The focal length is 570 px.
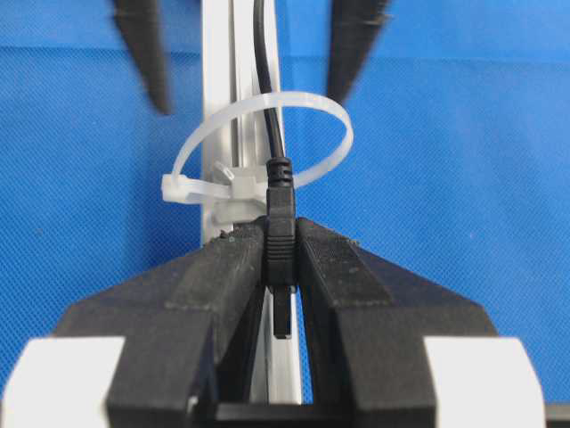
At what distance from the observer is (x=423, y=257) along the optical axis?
0.21 metres

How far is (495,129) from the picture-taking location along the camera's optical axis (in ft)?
0.80

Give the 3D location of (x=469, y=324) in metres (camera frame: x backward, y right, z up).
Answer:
(-0.071, 0.025, -0.014)

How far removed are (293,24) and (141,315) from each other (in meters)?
0.21

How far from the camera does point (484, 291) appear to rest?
21.0 cm

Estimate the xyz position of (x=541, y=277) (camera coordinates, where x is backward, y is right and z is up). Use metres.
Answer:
(-0.215, 0.102, -0.026)

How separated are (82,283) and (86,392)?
144mm

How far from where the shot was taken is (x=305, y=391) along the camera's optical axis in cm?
18.9

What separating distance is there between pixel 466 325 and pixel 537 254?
6.59 inches

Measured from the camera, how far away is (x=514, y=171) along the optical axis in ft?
0.77

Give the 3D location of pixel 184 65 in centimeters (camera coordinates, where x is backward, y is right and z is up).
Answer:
(-24.7, -3.9, 6.3)

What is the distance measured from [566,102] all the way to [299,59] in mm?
123

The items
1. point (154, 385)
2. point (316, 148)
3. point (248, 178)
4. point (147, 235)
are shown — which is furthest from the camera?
point (316, 148)

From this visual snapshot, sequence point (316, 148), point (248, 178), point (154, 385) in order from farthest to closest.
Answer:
1. point (316, 148)
2. point (248, 178)
3. point (154, 385)

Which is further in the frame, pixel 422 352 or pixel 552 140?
pixel 552 140

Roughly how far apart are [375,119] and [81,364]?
0.20 m

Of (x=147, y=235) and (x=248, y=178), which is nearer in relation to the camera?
(x=248, y=178)

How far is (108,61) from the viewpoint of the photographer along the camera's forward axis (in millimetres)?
244

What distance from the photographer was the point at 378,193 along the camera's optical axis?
0.742ft

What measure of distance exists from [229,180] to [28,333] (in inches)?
3.36

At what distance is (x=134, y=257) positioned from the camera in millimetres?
205

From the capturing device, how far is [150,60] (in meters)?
0.14

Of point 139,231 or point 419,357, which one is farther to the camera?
point 139,231
